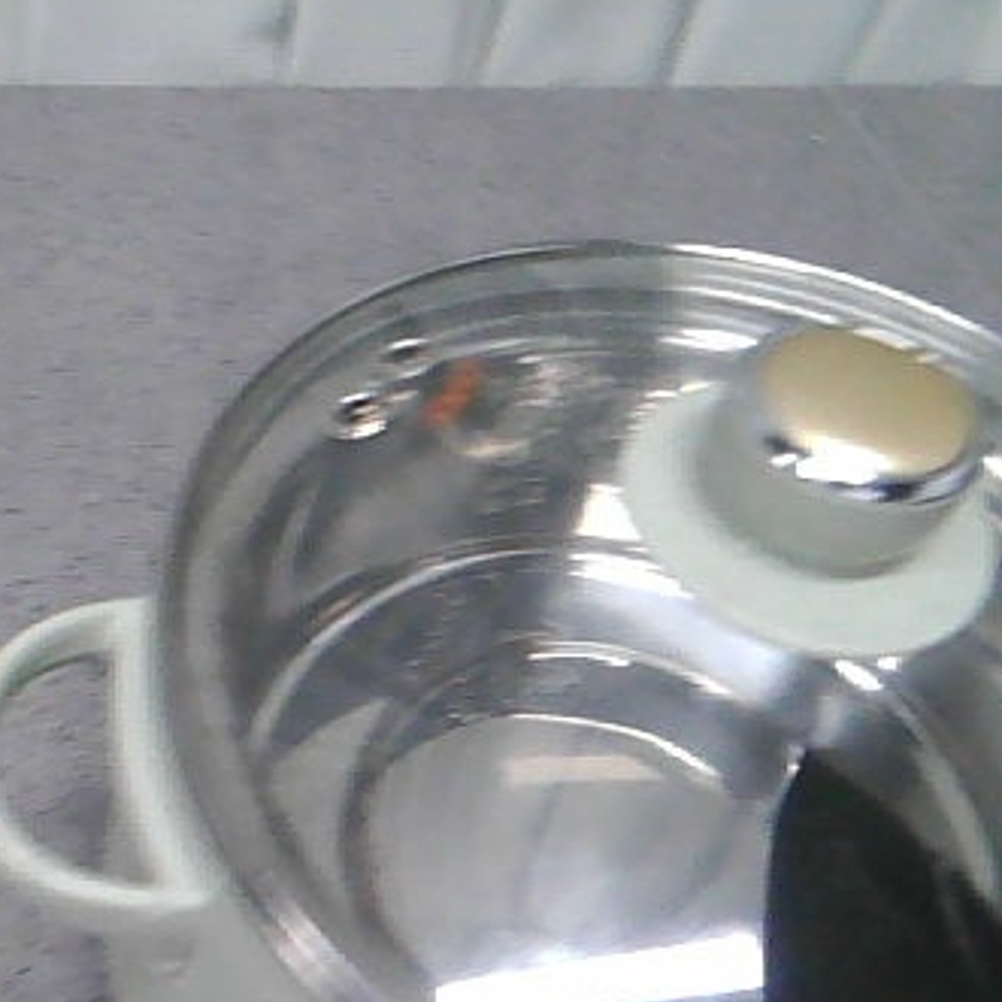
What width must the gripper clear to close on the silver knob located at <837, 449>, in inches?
1.7 in
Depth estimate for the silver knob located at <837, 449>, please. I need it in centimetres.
25.2 cm
